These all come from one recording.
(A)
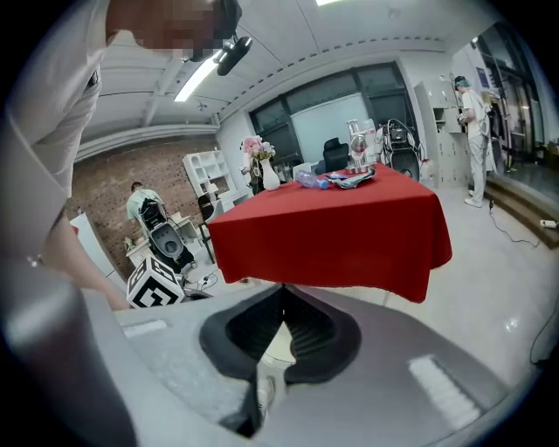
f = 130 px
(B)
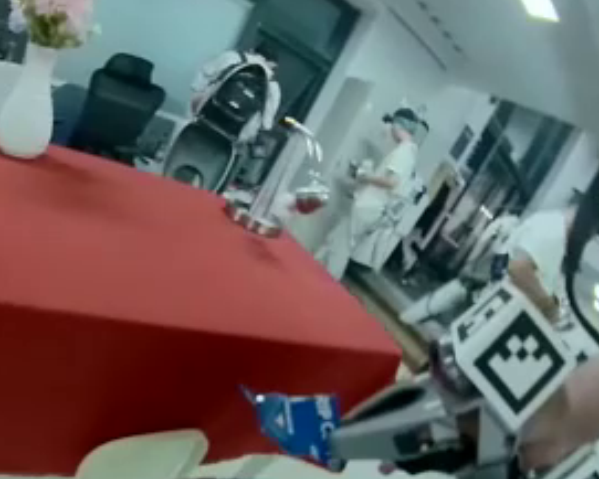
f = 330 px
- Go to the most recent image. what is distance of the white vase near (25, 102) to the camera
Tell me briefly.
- 0.45 m, roughly.
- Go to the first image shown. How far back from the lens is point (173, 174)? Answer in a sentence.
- It's roughly 2.24 m from the lens.
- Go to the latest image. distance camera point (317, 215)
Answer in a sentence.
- I'd say 3.34 m.
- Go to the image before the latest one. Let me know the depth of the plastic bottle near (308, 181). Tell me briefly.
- 0.54 m.
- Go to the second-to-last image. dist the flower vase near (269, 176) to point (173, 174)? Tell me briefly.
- approx 2.73 m
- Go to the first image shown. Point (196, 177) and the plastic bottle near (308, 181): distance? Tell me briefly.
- Estimated: 2.85 m.
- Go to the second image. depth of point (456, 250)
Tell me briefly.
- Roughly 5.48 m.
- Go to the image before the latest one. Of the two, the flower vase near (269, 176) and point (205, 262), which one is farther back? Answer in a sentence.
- The farther one is point (205, 262).
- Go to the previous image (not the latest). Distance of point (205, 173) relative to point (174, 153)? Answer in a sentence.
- I'd say 0.86 m.
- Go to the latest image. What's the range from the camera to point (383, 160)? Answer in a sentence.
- I'd say 3.37 m.
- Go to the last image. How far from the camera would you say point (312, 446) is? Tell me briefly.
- 0.26 m, roughly.
